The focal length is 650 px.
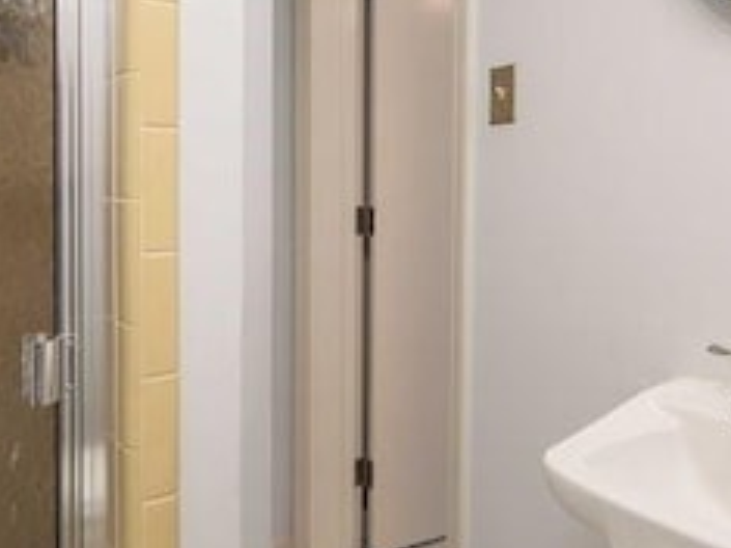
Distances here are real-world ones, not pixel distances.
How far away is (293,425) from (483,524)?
0.77 metres

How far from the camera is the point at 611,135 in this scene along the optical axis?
110cm

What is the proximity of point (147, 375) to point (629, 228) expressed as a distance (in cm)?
79

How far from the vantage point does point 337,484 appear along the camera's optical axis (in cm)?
208

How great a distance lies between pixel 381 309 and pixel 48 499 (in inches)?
47.5

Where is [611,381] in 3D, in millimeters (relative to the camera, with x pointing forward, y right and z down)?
(1146, 420, 172)

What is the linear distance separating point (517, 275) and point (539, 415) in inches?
10.6

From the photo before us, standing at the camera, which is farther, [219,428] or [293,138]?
[293,138]

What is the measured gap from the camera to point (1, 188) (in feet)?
2.89

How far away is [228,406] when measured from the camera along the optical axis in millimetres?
939

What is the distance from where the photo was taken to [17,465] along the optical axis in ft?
3.10

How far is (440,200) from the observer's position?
82.8 inches

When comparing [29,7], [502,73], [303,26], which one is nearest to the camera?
[29,7]

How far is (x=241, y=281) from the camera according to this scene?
92cm

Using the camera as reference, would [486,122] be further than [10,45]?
Yes

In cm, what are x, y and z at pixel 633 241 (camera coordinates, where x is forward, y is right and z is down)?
(109, 45, -6)

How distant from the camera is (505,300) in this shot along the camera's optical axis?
1.34 metres

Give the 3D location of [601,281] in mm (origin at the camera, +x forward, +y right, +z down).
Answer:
(1147, 412, 2)

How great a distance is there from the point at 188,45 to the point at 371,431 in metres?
1.50

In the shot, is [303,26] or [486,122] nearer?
[486,122]

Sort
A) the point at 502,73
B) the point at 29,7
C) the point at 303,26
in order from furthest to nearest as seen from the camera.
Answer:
the point at 303,26, the point at 502,73, the point at 29,7

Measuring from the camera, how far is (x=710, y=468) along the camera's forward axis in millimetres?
931
